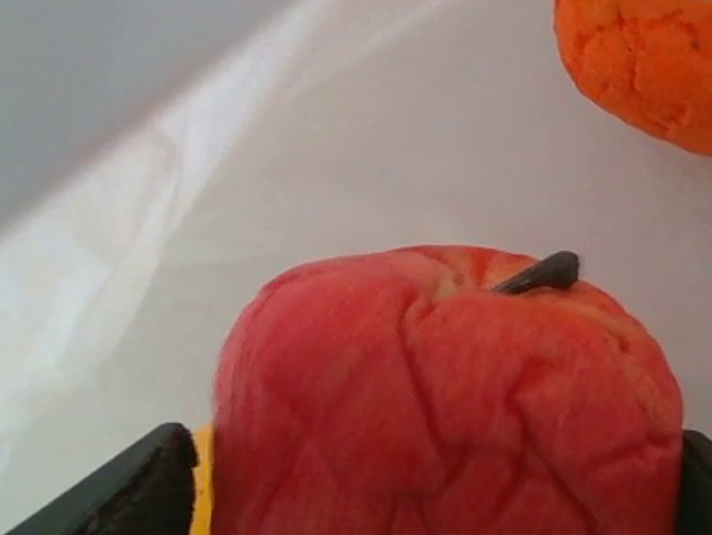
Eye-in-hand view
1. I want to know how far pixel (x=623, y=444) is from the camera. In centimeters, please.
8.1 centimeters
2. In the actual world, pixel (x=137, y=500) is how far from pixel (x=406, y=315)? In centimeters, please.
3.5 centimeters
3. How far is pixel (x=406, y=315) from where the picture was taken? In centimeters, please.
8.5 centimeters
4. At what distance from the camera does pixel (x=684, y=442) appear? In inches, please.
3.4 inches
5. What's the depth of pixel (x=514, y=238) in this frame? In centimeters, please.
17.6 centimeters
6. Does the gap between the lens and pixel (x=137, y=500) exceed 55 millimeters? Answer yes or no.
yes
